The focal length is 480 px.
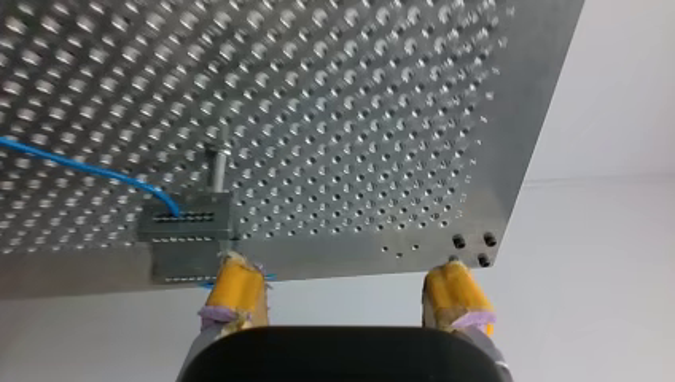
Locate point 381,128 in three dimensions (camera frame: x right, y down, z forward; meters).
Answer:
(0.032, -0.058, 0.362)

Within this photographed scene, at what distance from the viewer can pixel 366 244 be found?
450 mm

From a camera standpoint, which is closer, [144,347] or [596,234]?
[144,347]

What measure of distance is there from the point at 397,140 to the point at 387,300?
1.228ft

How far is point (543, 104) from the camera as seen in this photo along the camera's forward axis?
362 mm

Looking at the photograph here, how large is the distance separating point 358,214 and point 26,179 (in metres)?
0.262

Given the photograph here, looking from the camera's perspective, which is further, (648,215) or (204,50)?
(648,215)

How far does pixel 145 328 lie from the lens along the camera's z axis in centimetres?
66.3

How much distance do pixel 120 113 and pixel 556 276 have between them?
64.8cm

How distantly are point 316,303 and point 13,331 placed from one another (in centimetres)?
42.1

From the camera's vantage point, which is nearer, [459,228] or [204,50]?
[204,50]

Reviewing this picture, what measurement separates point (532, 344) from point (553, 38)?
0.471 meters

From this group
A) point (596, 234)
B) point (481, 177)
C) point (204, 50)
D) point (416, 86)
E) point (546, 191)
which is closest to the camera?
point (204, 50)

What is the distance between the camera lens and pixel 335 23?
0.997 ft

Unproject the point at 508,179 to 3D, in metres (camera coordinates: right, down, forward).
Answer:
(0.145, -0.022, 0.411)

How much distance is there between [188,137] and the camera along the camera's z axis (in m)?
0.351

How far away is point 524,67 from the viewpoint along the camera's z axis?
34.0cm

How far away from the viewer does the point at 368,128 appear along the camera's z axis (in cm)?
36.1

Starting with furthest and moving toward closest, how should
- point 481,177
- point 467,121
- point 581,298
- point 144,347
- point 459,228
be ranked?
point 581,298 > point 144,347 > point 459,228 > point 481,177 > point 467,121

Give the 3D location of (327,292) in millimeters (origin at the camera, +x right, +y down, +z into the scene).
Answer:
(-18, 128, 697)

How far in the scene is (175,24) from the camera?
0.966 feet

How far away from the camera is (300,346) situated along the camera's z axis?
0.078 metres

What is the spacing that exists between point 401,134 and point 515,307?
43.6 cm
